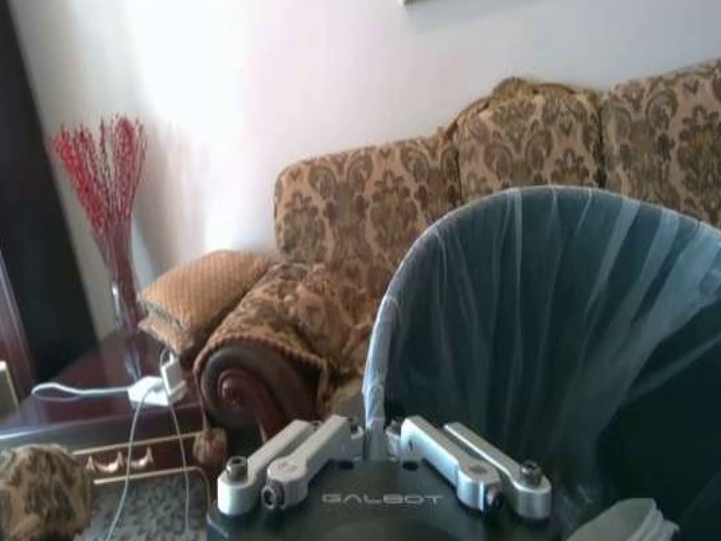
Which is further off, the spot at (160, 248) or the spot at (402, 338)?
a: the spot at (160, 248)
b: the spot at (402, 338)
a: the spot at (160, 248)
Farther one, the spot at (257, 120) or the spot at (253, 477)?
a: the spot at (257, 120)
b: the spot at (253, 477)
a: the spot at (257, 120)
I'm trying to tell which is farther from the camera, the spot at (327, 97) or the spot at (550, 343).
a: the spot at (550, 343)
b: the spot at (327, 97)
b: the spot at (327, 97)
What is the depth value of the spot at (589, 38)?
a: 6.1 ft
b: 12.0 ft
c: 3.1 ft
a: 6.1 ft
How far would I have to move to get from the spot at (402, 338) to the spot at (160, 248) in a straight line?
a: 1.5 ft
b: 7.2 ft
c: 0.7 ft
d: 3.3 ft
b: 7.2 ft
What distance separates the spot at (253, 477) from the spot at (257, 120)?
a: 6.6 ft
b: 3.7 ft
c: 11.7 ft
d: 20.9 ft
a: 6.6 ft
